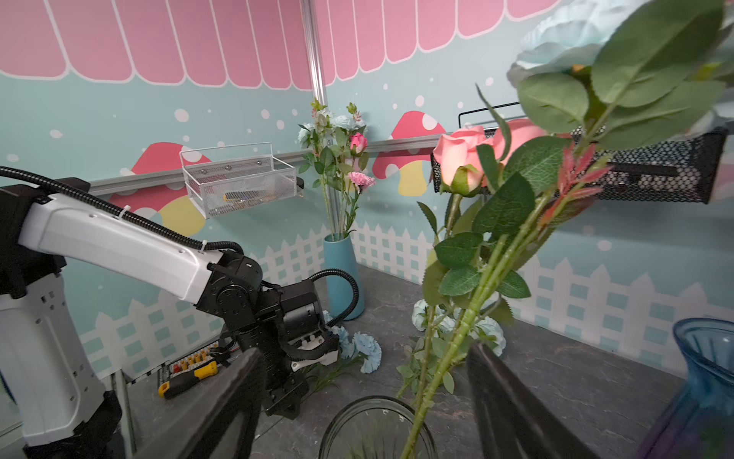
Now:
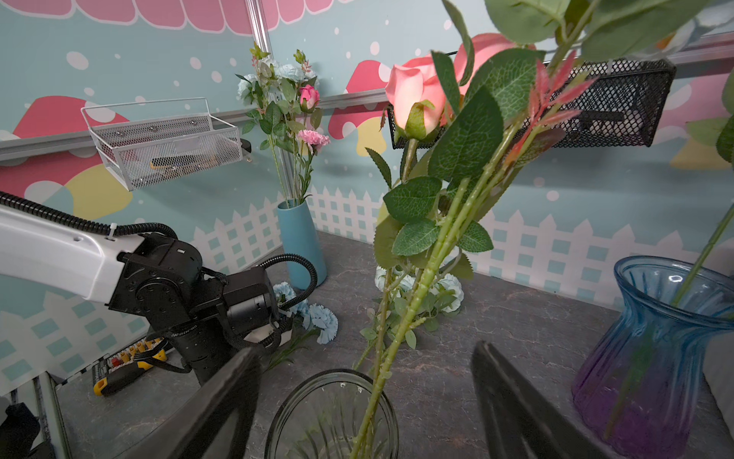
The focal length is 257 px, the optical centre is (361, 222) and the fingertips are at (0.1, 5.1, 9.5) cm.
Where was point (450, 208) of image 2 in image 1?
[490, 257]
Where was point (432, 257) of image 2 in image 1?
[473, 299]
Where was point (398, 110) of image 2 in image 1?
[445, 170]
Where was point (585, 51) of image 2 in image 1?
[604, 143]
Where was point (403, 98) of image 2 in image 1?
[450, 161]
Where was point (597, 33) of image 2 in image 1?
[612, 131]
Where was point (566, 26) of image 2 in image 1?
[587, 124]
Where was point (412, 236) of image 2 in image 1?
[456, 279]
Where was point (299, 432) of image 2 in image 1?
[345, 452]
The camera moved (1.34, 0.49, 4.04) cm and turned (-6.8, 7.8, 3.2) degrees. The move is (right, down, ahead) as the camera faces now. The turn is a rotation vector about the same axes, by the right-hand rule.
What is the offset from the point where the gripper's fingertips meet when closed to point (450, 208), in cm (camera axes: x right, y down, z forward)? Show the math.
Same point in image 1: (490, 257)
Lens distortion: small, but non-square pixels can throw off triangulation
Depth: about 15.5 cm
Right of the camera = (x - centre x) * depth / focal length = (450 - 361) * 15.5 / 257 = 5.4 cm
Down from the camera = (y - centre y) * depth / focal length = (208 - 222) * 15.5 / 257 = -0.8 cm
Offset = (right, down, depth) - fingertips = (5.4, -0.8, 15.5) - (0.1, 5.1, 9.5) = (5.3, -5.9, 6.0) cm
Would closing now pinch that exact spot? no
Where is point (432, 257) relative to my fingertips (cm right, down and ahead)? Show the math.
Same point in image 1: (473, 299)
Lens distortion: small
With the camera's turn undone = (473, 299) rotated by (6.8, -7.8, -3.2) degrees = (434, 259)
Disparity in x = 434 - 432 = 2 px, too small to triangulate
Depth: about 16.1 cm
Right of the camera: about 4.5 cm
Down from the camera: about 2.0 cm
Offset = (right, down, depth) - fingertips = (4.5, 2.0, 16.1) - (0.1, 5.1, 9.5) = (4.4, -3.1, 6.6) cm
Would closing now pinch that exact spot? no
